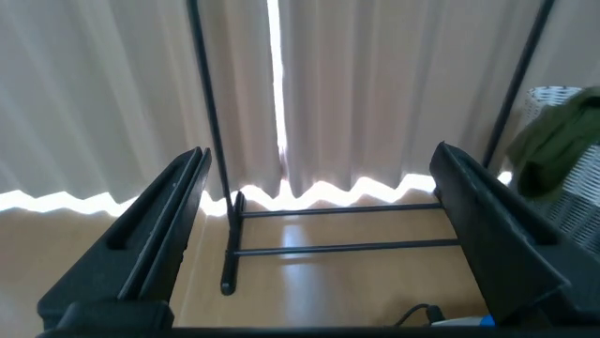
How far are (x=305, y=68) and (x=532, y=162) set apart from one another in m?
0.602

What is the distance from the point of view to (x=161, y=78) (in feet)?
2.920

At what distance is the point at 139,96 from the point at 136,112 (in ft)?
0.240

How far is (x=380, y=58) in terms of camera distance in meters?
0.888

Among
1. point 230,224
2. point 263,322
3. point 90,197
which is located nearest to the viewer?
point 263,322

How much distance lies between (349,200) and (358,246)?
0.689ft

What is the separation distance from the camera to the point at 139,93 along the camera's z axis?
89.6 centimetres

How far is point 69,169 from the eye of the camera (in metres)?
1.085

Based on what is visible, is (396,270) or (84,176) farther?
(84,176)

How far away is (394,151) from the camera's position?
41.72 inches

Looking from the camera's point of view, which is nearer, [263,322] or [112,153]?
[263,322]

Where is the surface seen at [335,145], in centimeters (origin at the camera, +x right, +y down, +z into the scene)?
(13.1, -7.7, 103.8)

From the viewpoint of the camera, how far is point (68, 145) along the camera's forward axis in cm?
102.9

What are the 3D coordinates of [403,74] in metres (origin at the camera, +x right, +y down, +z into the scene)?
(0.318, -0.276, 0.901)

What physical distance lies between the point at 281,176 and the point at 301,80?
354 millimetres

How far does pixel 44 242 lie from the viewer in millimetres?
1036

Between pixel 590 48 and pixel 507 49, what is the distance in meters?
0.249

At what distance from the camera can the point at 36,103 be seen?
36.69 inches

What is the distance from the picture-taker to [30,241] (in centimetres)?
104.1

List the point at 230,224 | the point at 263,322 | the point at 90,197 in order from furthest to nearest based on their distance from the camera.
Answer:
the point at 90,197 → the point at 230,224 → the point at 263,322

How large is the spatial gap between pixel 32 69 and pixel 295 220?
904 millimetres

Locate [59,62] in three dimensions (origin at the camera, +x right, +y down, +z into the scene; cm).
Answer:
(-67.2, -29.8, 86.0)

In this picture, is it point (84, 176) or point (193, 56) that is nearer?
point (193, 56)
